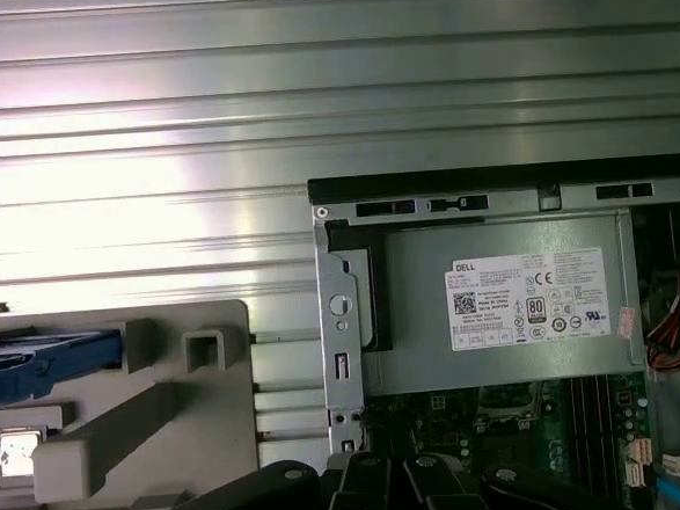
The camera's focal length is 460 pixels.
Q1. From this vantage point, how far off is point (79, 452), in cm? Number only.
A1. 22.5

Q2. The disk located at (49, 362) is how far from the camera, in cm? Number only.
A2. 24.9

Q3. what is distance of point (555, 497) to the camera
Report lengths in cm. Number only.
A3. 9.9

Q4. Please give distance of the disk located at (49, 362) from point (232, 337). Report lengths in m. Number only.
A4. 0.126

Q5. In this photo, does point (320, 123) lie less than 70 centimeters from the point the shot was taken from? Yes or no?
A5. Yes.

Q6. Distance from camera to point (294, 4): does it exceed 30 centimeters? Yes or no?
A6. Yes.

